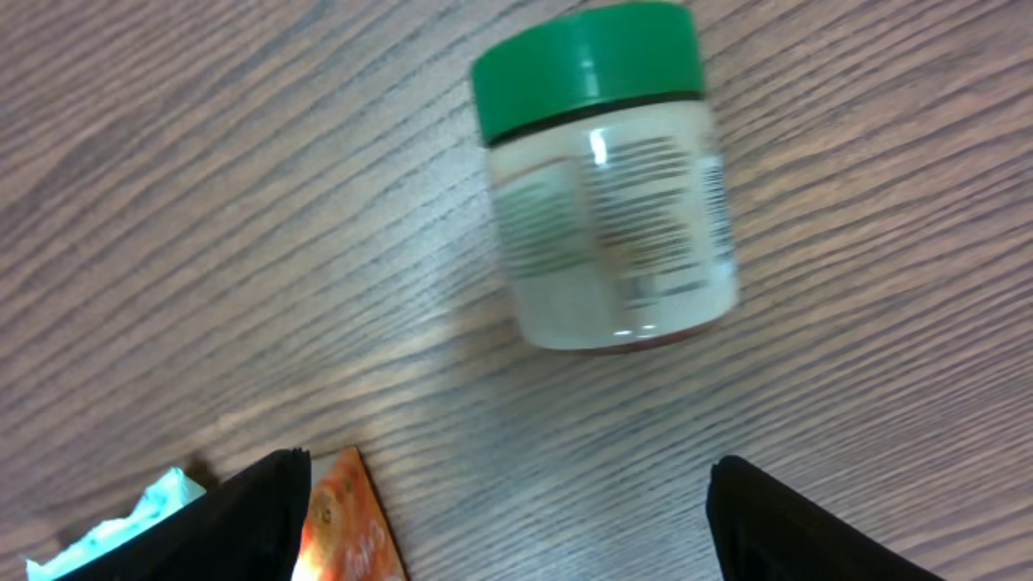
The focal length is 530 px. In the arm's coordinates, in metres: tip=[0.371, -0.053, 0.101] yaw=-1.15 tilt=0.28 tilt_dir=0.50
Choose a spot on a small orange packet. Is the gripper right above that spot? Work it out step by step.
Small orange packet: at (349, 554)
Going straight down, the gripper lands at: (520, 336)
Gap right in the image: about -0.058 m
Gap up in the image: about -0.071 m
Image right, in the arm's axes = (cos(yaw), sin(yaw)) = (cos(-1.15), sin(-1.15)) = (0.408, -0.913)
Image up, in the arm's axes = (-sin(yaw), cos(yaw)) = (0.913, 0.408)
Move = gap right * image right + gap up * image up = -0.058 * (0.408, -0.913) + (-0.071) * (0.913, 0.408) = (-0.088, 0.024) m
Target = tip + move = (0.371, -0.053) + (-0.088, 0.024) = (0.283, -0.029) m
Length of the move = sqrt((-0.088)^2 + 0.024^2) = 0.091 m
Lined up (within 0.02 m)? 0.091 >= 0.02, so no
